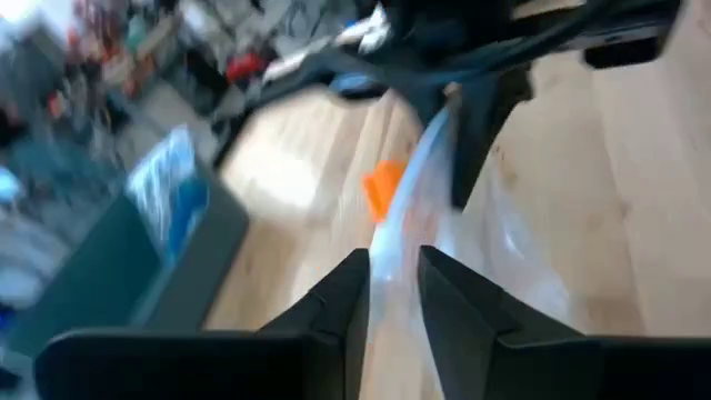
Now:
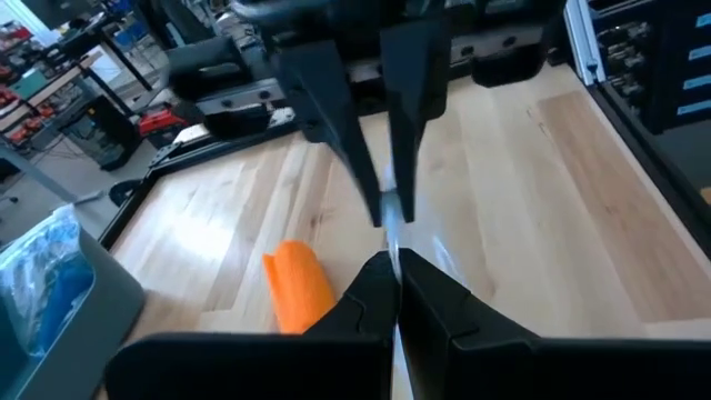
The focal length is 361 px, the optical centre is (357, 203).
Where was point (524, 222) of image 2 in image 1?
[670, 140]
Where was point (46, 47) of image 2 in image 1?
[144, 0]
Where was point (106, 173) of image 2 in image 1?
[199, 119]
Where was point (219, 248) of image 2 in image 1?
[313, 176]
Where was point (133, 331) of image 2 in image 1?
[240, 247]
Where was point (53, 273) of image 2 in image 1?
[175, 191]
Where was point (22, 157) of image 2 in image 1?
[133, 105]
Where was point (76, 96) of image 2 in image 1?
[171, 46]
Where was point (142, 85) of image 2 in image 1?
[226, 32]
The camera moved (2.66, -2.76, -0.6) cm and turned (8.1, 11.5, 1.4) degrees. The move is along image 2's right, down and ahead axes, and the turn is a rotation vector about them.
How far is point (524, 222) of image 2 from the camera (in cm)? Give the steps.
Same point in image 1: (670, 140)
Lens distortion: small
Without the rotation = (670, 140) rotated by (-8.1, -11.5, -1.4) degrees = (557, 191)
Shift in x = 557 − 524 = 33 px
Pixels from centre = 557 − 357 = 200 px
Depth = (focal length × move right − pixels from centre × move ahead) ÷ shift = (361 × 2.66 − 200 × (-0.6)) ÷ 33 = (960.26 − (-120)) ÷ 33 = 1080.26 ÷ 33 = 32.7 cm
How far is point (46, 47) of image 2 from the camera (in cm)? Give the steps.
Same point in image 1: (144, 0)
Lens distortion: small
Without the rotation = (144, 0) rotated by (-8.1, -11.5, -1.4) degrees = (48, 44)
Shift in y = 44 − 47 = -3 px, too small to triangulate
Estimated depth ≈ 321.1 cm
